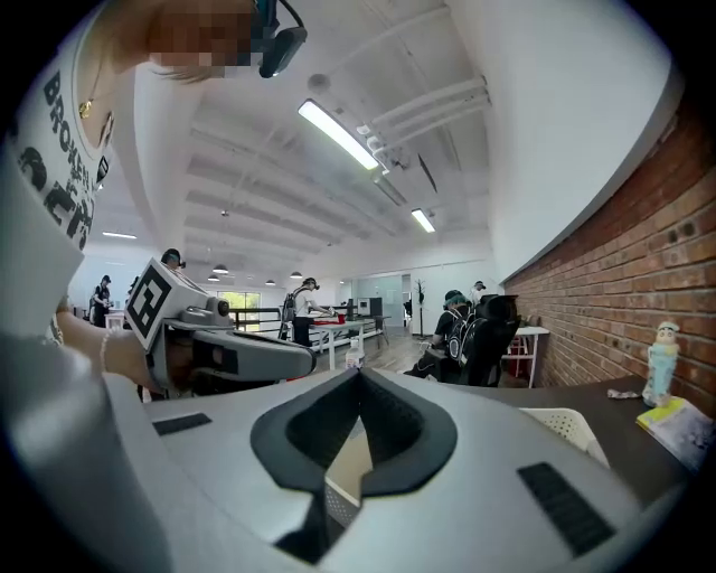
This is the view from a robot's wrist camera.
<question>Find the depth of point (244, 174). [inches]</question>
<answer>It's about 82 inches away.</answer>
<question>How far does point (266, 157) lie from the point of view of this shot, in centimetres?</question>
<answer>216 centimetres from the camera.</answer>
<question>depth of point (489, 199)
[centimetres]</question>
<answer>I'd estimate 275 centimetres.</answer>
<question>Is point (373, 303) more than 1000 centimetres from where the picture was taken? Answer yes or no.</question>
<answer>No</answer>
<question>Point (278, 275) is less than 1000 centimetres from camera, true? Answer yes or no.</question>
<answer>Yes</answer>
